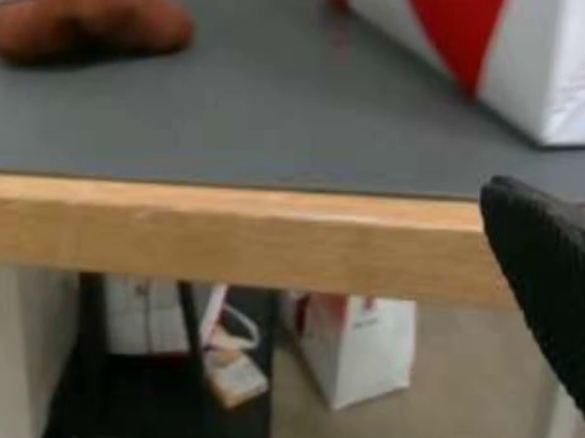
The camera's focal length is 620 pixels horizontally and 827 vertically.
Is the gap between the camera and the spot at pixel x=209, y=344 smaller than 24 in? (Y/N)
N
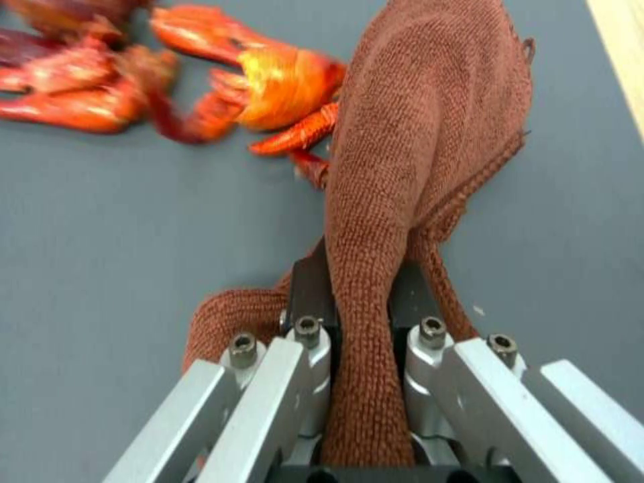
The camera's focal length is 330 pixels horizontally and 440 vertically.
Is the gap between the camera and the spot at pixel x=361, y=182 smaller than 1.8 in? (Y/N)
N
